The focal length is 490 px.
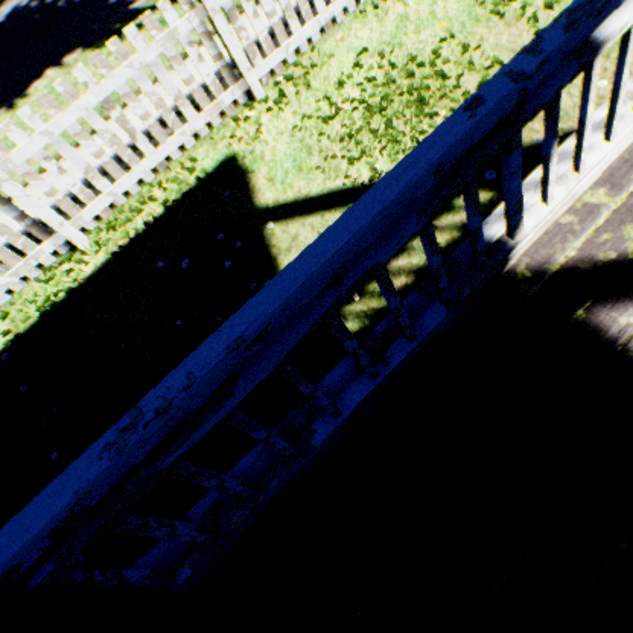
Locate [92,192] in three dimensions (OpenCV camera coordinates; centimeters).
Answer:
(-224, -126, 532)

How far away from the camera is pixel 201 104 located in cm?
542

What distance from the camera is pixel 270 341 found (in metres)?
1.78

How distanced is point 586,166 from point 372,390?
1.67 meters

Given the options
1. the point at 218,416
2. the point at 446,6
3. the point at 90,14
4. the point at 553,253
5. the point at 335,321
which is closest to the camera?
the point at 218,416

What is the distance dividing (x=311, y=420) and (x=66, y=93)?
3996mm

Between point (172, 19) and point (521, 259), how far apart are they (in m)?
4.15

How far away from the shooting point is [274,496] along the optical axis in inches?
92.5

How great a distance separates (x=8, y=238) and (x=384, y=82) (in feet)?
13.1

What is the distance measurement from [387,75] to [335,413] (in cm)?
415

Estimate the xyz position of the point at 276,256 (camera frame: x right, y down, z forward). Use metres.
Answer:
(-0.34, -0.55, 4.52)

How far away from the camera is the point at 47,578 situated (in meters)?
1.70

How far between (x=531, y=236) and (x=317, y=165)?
2871 millimetres

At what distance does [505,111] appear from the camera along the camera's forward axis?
1730mm

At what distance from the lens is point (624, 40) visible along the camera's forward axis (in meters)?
2.03

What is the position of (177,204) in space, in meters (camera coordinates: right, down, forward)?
(-1.42, -1.17, 5.37)

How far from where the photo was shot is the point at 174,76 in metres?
6.41

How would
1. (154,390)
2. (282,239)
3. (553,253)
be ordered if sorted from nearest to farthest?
(154,390) < (553,253) < (282,239)

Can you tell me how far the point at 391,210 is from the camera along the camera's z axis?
1.66 m

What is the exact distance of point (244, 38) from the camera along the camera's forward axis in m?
5.28

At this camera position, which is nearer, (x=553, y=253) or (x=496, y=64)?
(x=553, y=253)

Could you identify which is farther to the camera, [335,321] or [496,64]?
[496,64]

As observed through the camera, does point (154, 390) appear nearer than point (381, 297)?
Yes
